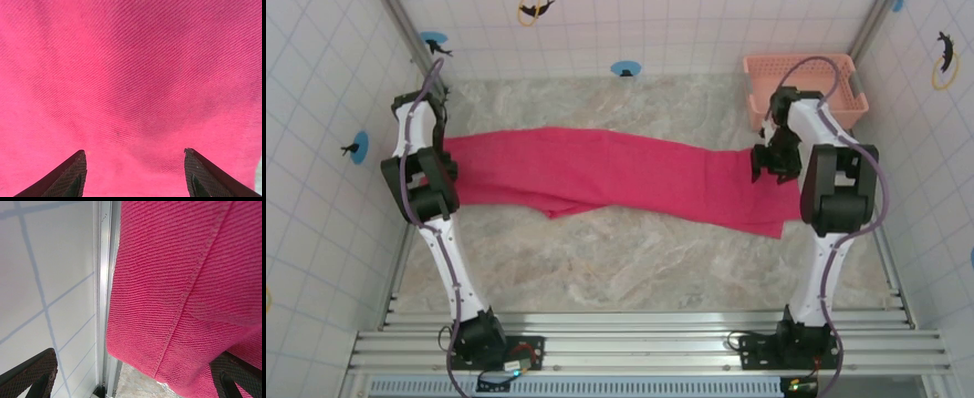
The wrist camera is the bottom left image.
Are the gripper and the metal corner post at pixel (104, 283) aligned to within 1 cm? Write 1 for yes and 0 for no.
0
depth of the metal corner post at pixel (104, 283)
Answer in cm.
approx. 17.5 cm
